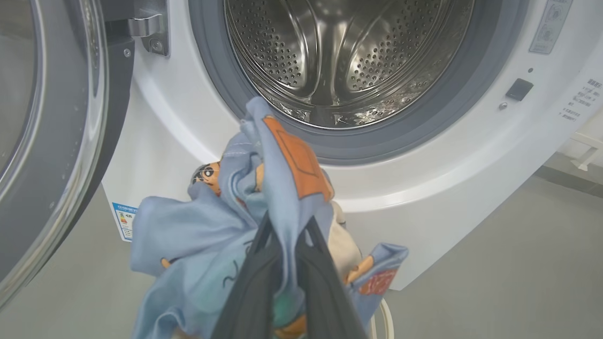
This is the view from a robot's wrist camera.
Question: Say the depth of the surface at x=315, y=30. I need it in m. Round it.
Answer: 0.52 m

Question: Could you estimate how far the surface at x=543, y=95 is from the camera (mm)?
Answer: 283 mm

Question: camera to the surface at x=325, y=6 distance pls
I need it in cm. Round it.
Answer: 50 cm

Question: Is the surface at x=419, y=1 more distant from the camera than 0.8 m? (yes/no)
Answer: No

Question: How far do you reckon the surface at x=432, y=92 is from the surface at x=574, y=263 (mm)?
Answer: 939 mm

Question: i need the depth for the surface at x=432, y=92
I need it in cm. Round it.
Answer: 33 cm

